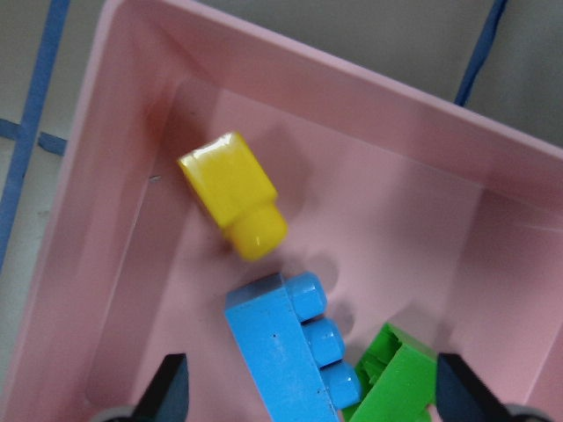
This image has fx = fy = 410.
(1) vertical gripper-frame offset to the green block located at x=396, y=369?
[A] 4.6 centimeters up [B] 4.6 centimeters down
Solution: B
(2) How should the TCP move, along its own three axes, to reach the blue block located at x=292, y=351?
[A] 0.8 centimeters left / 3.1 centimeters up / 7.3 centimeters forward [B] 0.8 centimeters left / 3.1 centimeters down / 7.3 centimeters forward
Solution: B
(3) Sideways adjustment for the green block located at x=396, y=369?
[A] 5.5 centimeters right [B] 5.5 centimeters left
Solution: A
